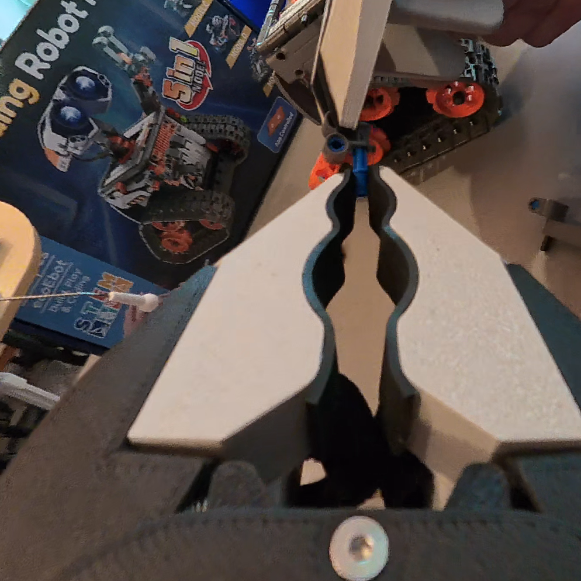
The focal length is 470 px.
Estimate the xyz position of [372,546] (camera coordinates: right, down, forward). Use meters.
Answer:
(0.010, 0.027, 0.055)

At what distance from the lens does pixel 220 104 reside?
1.386 ft

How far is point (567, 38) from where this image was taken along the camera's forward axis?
0.796 ft

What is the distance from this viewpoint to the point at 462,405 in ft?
0.221

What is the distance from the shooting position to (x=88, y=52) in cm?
37.0

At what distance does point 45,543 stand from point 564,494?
2.39 inches

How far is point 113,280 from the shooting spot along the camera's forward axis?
1.326 feet

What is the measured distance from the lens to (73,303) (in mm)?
393

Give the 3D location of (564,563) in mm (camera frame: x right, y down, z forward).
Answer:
(28, 27, 49)

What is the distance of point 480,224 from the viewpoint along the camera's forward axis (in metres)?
0.244

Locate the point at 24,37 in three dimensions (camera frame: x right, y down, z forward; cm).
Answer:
(-18.8, -18.7, 35.1)

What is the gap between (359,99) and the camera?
0.132 m

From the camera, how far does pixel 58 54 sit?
14.25 inches
